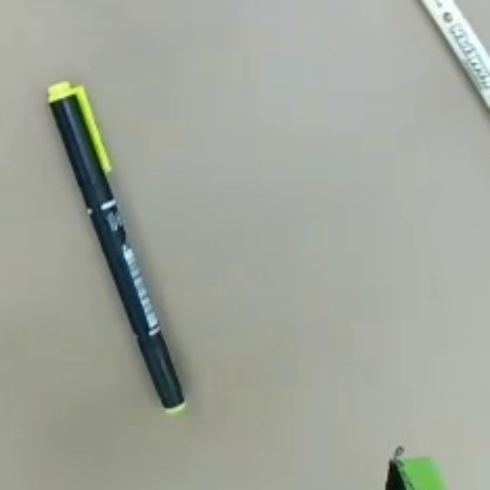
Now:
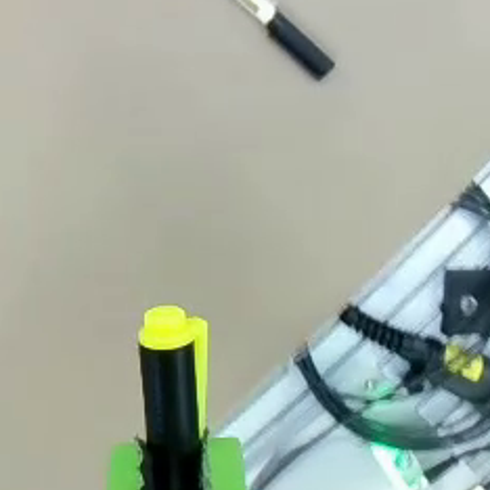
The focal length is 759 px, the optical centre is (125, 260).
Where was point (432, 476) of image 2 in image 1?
out of view
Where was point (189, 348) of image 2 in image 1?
moved
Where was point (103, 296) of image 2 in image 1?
[162, 485]
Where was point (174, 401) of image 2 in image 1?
moved
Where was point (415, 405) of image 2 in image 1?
out of view
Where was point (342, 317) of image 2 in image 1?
out of view
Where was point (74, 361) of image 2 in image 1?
out of view
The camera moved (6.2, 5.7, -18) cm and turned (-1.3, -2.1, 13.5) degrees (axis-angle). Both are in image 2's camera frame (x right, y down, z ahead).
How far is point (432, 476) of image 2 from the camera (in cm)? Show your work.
Match in image 1: out of view, so can't triangulate
Depth ≈ 63.8 cm
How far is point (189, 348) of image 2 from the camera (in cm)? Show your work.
Match in image 1: it moved, so can't triangulate
Depth ≈ 13.5 cm
